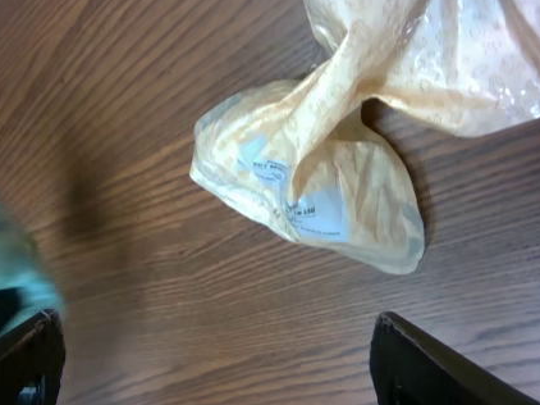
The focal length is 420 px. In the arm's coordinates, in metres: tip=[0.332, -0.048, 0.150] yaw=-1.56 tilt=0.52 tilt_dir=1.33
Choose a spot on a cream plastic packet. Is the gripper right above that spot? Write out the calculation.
Cream plastic packet: pixel (467, 37)
Going straight down, the gripper lands at: (332, 201)
Error right in the image ≈ 0.041 m
Error up in the image ≈ 0.068 m
Image right, in the arm's axes = (cos(yaw), sin(yaw)) = (cos(-1.56), sin(-1.56)) = (0.011, -1.000)
Image up, in the arm's axes = (-sin(yaw), cos(yaw)) = (1.000, 0.011)
Move = error right · image right + error up · image up = 0.041 · (0.011, -1.000) + 0.068 · (1.000, 0.011) = (0.068, -0.040) m
Target = tip + move = (0.332, -0.048) + (0.068, -0.040) = (0.400, -0.088) m
Distance to move = √(0.068² + (-0.040)²) = 0.079 m
Lined up (within 0.02 m)? 0.079 ≥ 0.02, so no
